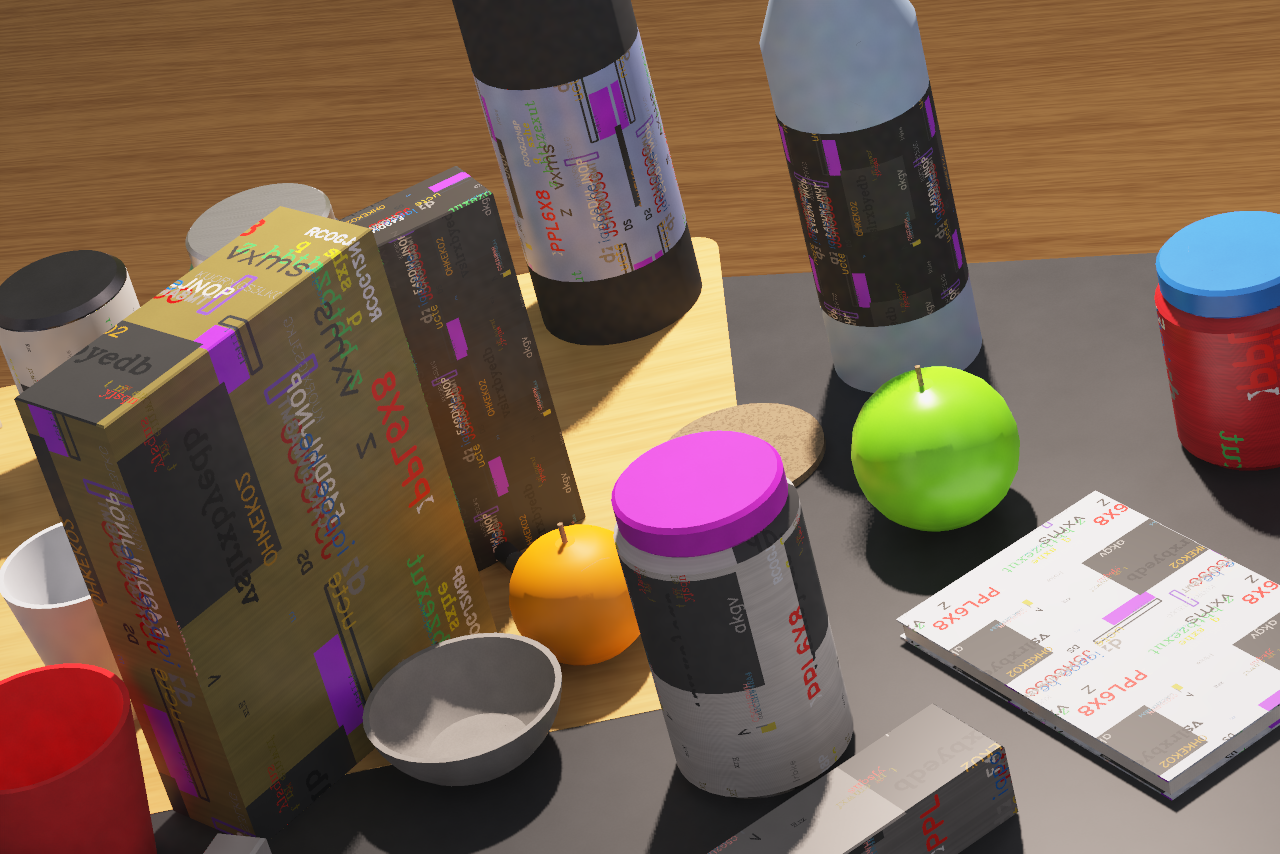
Q1. How far off is the box at (x=258, y=514) from whoever took this picture?
A1. 1.48 m

Q2. What depth would a depth sensor at the camera report for the jar at (x=731, y=614)?
A2. 1.42 m

Q3. dist the bowl at (x=465, y=708) to the jar at (x=731, y=614)?
A3. 0.20 m

Q4. does the bowl at (x=465, y=708) sit further than 3 m away from the lens
A4. no

Q5. Give me the direct distance from the point at (x=111, y=725) to the point at (x=833, y=717).
A5. 0.32 m

Q6. As seen in the photo, which lies farther from the camera: the point at (x=135, y=587) or the point at (x=606, y=508)?
A6. the point at (x=606, y=508)

